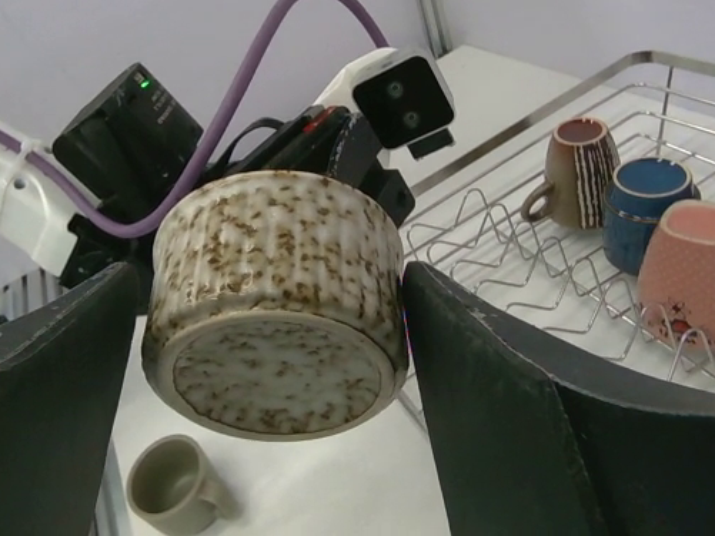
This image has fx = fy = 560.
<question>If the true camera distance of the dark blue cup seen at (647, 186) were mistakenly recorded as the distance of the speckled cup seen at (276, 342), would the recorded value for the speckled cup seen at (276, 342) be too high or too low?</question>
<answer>Too high</answer>
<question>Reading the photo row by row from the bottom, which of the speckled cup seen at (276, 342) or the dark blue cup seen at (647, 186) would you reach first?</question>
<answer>The speckled cup</answer>
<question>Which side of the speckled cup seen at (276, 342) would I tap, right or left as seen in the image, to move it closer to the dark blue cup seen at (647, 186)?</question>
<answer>Left</answer>
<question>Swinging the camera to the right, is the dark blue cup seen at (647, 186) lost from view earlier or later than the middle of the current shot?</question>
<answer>Later</answer>
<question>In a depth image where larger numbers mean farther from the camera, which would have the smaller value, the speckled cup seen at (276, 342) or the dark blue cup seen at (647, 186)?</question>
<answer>The speckled cup</answer>
